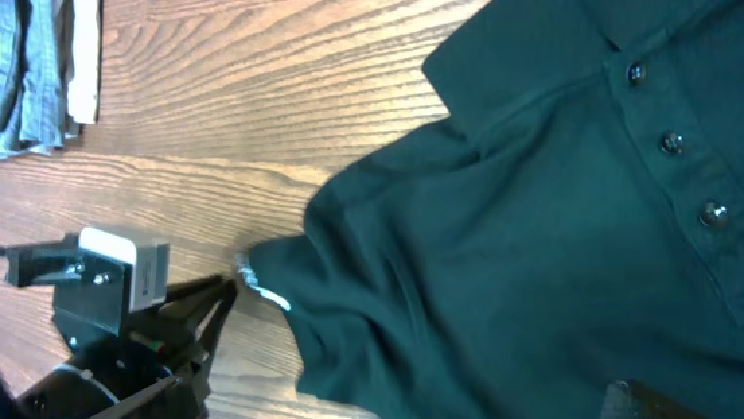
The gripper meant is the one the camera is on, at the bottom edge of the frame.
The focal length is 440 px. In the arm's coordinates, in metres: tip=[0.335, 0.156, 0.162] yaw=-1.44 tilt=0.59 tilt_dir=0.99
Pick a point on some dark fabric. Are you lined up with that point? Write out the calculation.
Dark fabric: pixel (507, 274)
Going straight down, the gripper lands at: (537, 287)
Gap right in the picture ≈ -0.017 m
Gap up in the picture ≈ 0.006 m
Picture right, in the arm's axes = (cos(yaw), sin(yaw)) = (cos(-1.44), sin(-1.44)) = (0.130, -0.991)
Picture up, in the arm's axes = (-sin(yaw), cos(yaw)) = (0.991, 0.130)
Move = gap right × picture right + gap up × picture up = -0.017 × (0.130, -0.991) + 0.006 × (0.991, 0.130) = (0.004, 0.018) m
Target = tip + move = (0.335, 0.156) + (0.004, 0.018) = (0.339, 0.174) m
Length of the move = √(0.004² + 0.018²) = 0.018 m
Lined up (within 0.02 m)? 0.018 < 0.02, so yes
